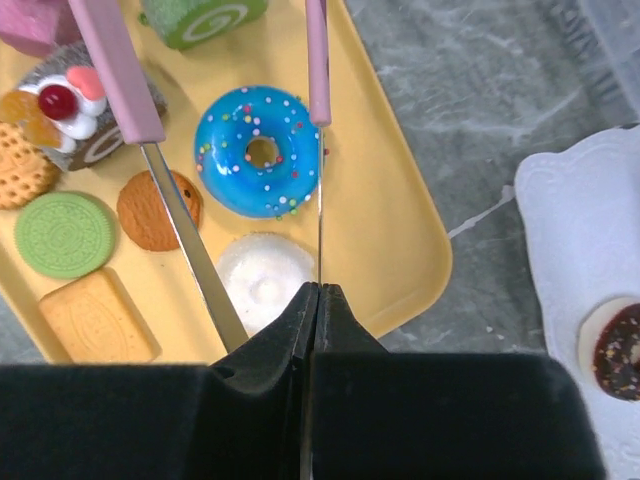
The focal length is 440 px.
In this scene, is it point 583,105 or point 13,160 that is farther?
point 583,105

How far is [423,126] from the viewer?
262mm

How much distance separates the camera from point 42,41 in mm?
191

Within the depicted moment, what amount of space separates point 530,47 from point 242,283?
9.14 inches

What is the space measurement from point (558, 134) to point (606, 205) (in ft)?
0.194

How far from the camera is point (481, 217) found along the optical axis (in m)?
0.275

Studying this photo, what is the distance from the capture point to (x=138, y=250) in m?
0.237

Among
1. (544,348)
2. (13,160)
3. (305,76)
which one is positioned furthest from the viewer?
(544,348)

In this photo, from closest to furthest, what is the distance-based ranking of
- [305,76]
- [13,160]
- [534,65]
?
[13,160], [305,76], [534,65]

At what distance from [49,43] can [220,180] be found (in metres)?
0.092

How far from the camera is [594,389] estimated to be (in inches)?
11.23

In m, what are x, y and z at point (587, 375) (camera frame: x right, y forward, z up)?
(0.179, 0.280, -0.091)

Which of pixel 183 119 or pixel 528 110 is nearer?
pixel 183 119

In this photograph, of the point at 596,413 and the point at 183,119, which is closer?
the point at 183,119

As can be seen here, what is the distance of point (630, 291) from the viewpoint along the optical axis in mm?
294

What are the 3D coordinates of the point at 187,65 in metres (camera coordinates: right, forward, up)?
(-0.070, 0.232, 0.093)

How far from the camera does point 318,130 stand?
0.222 m

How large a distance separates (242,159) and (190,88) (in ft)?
0.180

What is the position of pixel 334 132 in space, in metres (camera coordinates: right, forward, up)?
(0.009, 0.250, 0.062)

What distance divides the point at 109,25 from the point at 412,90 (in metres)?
0.177

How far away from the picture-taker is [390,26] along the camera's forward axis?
0.829 feet

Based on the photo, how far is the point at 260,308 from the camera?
0.226 metres

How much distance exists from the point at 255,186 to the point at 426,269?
0.394 ft
